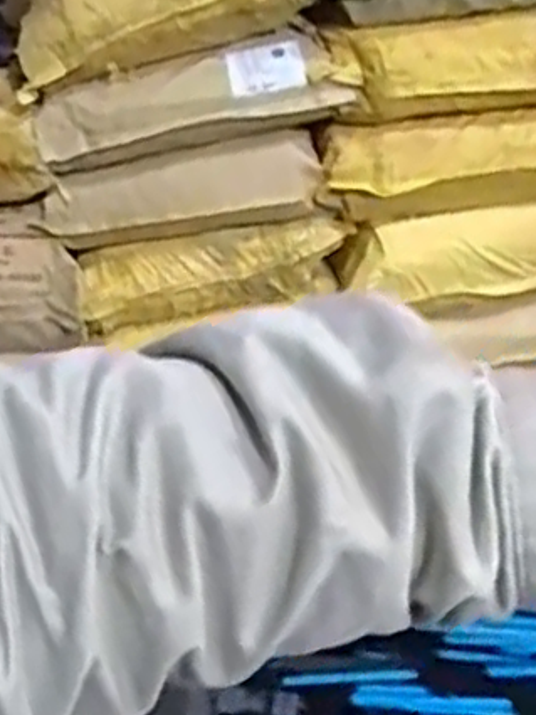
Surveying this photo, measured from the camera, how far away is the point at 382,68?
1226 millimetres

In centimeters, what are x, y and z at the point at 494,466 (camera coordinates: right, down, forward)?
(5.6, 2.7, 24.3)

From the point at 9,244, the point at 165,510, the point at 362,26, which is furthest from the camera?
the point at 9,244

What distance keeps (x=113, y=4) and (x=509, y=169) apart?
0.587 metres

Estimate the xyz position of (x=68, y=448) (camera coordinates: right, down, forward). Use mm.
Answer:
(-50, 22, 236)

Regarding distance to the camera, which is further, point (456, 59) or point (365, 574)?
point (456, 59)

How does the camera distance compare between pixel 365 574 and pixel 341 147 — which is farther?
pixel 341 147

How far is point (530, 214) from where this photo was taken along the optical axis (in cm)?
135.3

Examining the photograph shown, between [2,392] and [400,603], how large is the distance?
11.3 cm

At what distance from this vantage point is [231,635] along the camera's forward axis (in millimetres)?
243

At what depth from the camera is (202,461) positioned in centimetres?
23.8

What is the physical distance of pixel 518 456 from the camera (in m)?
0.246

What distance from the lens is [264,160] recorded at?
4.232 ft

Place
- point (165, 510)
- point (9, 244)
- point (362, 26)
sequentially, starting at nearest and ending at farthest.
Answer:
point (165, 510) < point (362, 26) < point (9, 244)

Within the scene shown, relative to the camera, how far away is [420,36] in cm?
122.1

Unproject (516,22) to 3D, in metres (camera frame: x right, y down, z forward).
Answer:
(0.328, -0.440, 1.231)

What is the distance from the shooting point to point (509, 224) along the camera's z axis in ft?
4.472

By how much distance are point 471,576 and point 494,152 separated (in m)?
1.146

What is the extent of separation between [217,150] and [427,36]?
1.039 ft

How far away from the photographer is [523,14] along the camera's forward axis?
4.059ft

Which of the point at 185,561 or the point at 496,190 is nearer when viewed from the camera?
the point at 185,561

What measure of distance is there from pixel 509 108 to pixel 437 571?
3.771ft

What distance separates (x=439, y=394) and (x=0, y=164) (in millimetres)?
1108
